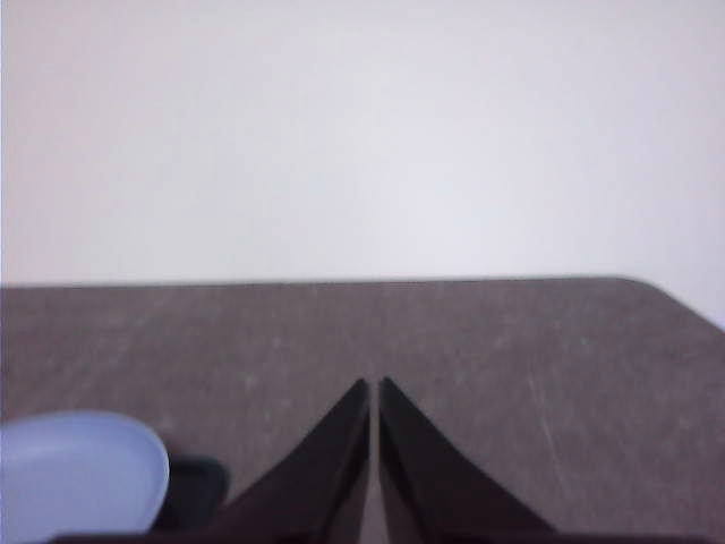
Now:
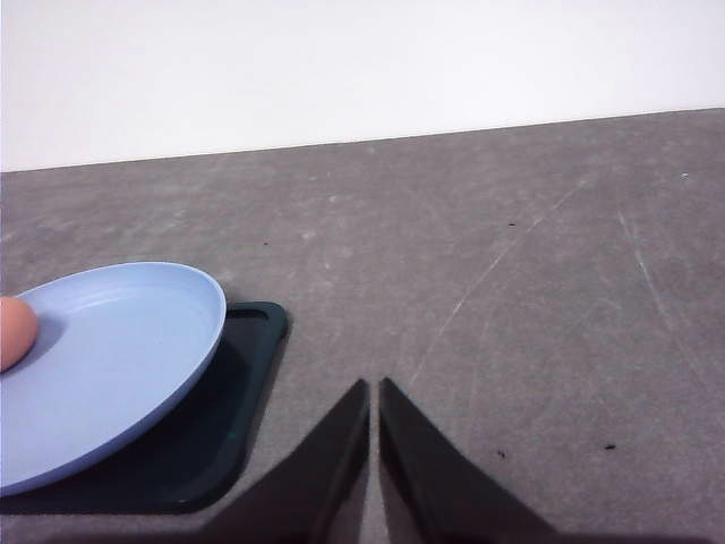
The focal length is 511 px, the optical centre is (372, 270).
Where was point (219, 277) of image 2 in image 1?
[160, 424]
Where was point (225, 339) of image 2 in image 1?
[168, 500]
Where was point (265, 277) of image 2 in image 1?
[206, 427]
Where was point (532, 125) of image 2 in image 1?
[458, 279]
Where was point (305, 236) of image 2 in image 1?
[247, 383]
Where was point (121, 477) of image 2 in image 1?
out of view
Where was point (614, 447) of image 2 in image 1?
out of view
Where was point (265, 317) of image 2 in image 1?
[204, 477]
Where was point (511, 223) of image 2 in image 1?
[437, 381]
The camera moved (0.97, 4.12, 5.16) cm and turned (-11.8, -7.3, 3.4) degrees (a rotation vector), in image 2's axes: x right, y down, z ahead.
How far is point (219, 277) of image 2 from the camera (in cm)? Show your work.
Same point in image 1: (160, 424)
Lens distortion: small
With the camera's turn undone = (160, 424) rotated by (11.8, 7.3, -3.4) degrees = (245, 320)
Disparity in y = 320 - 277 = 43 px
Pixels from centre = 320 - 270 = 50 px
Depth = (focal length * move down - pixels from centre * move ahead) / disparity = (511 * 4.12 - 50 * 5.16) / 43 = (2105.32 - 258) / 43 = 1847.32 / 43 = 43.0 cm
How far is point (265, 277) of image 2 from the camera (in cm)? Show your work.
Same point in image 1: (206, 427)
Lens distortion: small
With the camera's turn undone = (206, 427) rotated by (11.8, 7.3, -3.4) degrees = (287, 321)
Disparity in y = 321 - 277 = 44 px
Pixels from centre = 321 - 270 = 51 px
Depth = (focal length * move down - pixels from centre * move ahead) / disparity = (511 * 4.12 - 51 * 5.16) / 44 = (2105.32 - 263.16) / 44 = 1842.16 / 44 = 41.9 cm
